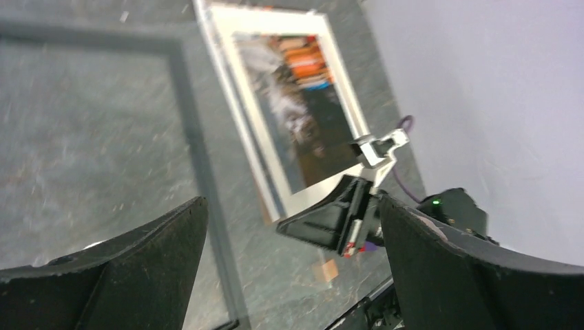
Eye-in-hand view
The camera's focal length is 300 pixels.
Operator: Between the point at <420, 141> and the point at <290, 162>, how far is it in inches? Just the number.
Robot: 18.3
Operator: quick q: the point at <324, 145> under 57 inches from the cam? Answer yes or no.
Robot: yes
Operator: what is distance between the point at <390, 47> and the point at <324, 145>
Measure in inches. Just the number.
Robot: 16.9
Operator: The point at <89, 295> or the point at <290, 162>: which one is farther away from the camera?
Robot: point at <290, 162>
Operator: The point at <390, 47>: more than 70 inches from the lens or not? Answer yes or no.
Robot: no
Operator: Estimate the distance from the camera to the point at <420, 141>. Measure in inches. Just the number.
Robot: 32.6
